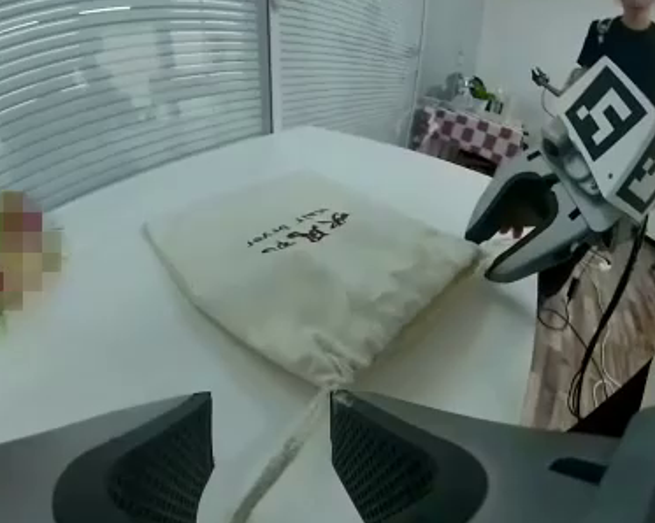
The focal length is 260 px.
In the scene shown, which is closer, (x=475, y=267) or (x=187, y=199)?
(x=475, y=267)

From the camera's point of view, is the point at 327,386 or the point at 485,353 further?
the point at 485,353

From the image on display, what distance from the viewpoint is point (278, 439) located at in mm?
132

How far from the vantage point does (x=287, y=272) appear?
0.778 feet

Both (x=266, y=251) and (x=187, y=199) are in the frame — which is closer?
(x=266, y=251)

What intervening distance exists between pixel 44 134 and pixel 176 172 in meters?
0.23

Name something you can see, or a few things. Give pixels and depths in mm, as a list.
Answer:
- drawstring [253,492]: 107 mm

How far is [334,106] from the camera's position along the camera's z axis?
82.9 centimetres

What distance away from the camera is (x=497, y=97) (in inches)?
62.34

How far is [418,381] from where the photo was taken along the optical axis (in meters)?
0.17

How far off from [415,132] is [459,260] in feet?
5.25

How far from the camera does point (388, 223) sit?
32.3cm

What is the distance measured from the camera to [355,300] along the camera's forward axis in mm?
218

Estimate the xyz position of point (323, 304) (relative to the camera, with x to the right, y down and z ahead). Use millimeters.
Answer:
(-2, 35, 213)

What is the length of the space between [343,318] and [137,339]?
0.523 feet

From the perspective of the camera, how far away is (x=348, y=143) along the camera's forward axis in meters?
0.61

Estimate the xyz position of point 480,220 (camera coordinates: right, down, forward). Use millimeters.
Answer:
(155, -41, 257)

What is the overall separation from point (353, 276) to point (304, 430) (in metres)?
0.14
